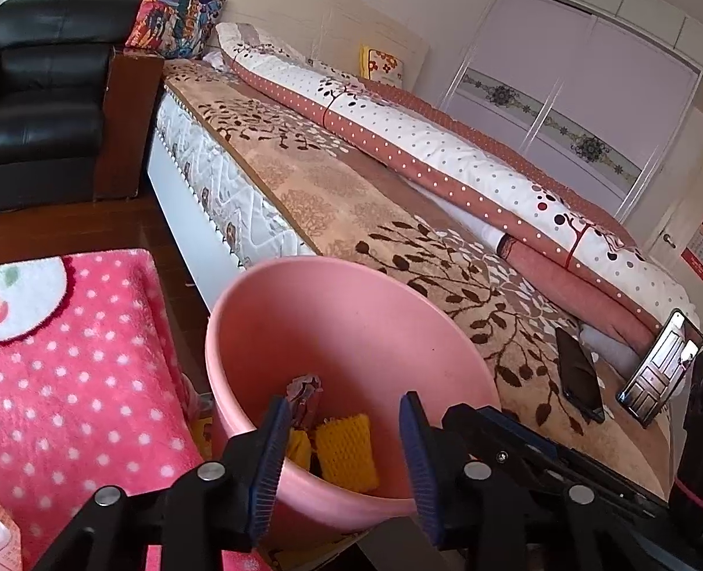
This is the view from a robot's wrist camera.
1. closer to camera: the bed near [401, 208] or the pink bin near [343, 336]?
the pink bin
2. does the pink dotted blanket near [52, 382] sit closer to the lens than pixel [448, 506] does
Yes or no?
no
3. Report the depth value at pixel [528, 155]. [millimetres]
2316 millimetres
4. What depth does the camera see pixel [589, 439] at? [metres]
0.287 metres
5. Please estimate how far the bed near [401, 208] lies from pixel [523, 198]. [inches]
7.6 inches
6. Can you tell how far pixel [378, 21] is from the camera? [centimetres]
180.5 centimetres
